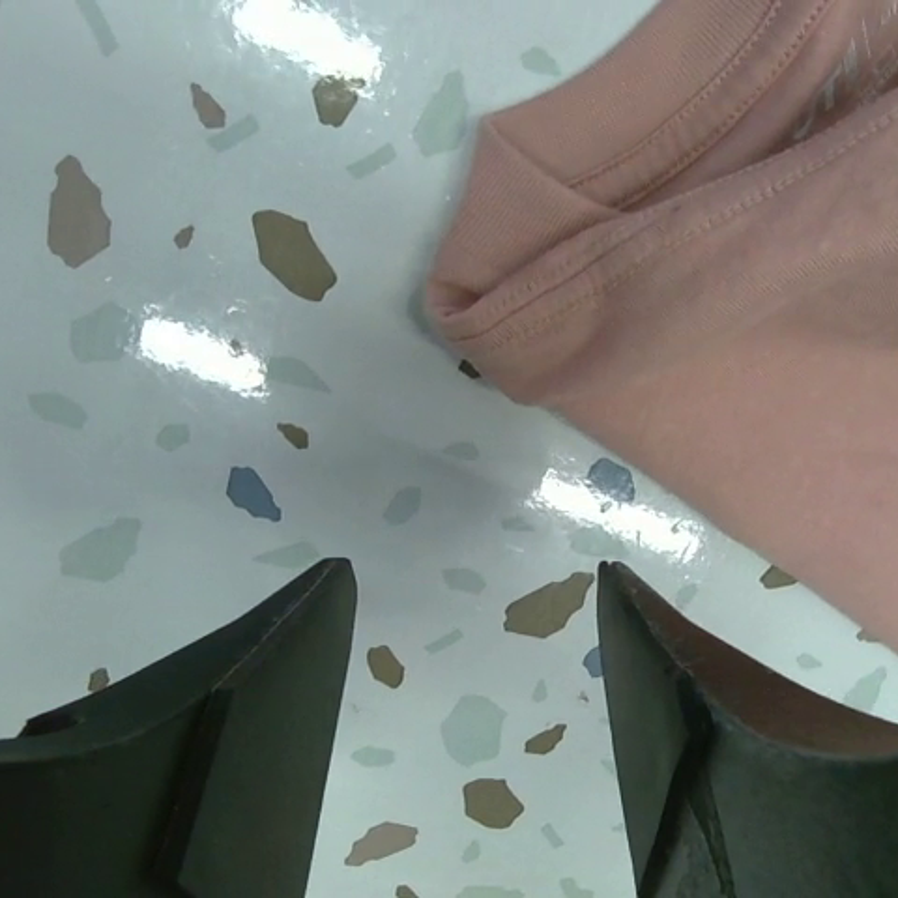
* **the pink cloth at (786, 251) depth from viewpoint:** 13.1 cm
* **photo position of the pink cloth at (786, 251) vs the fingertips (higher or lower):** higher
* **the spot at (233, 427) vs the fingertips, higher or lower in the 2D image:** higher
